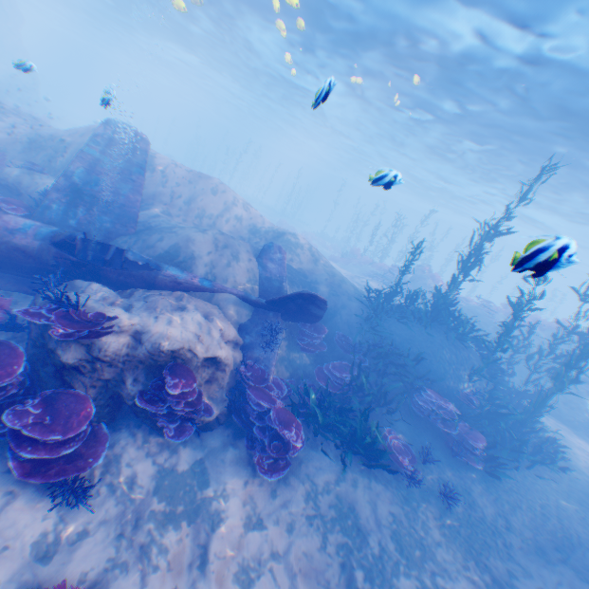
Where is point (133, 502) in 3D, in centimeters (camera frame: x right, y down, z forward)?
(-294, 378, 556)

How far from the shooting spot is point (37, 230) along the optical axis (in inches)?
299

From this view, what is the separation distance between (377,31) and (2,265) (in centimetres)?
1791

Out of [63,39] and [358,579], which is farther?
[63,39]

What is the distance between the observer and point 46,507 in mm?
4913

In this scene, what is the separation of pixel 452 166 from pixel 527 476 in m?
28.0

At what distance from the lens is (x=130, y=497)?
560 cm

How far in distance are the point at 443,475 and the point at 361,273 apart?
1897 centimetres

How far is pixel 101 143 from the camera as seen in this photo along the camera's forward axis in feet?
35.9

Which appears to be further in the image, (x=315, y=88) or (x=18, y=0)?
(x=18, y=0)

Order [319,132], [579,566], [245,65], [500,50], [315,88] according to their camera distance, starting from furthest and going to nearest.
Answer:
1. [319,132]
2. [245,65]
3. [315,88]
4. [500,50]
5. [579,566]

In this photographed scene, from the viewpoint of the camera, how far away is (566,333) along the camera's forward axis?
440 inches

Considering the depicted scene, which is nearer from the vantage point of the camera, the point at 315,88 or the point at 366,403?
the point at 366,403

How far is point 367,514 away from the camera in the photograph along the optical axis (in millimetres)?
6905

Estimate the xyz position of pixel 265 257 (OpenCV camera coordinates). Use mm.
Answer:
(-1025, -1293, 10578)

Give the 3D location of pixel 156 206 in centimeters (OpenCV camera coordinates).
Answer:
(-577, -368, 1264)

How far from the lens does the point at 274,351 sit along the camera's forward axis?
8.94 metres

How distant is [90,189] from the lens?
395 inches

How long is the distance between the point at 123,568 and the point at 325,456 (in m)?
4.56

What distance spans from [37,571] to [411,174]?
45752 millimetres

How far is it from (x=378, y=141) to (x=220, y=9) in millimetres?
18967

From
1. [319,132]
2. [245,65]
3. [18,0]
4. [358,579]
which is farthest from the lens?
[18,0]

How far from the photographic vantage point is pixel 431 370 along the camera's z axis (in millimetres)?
10756
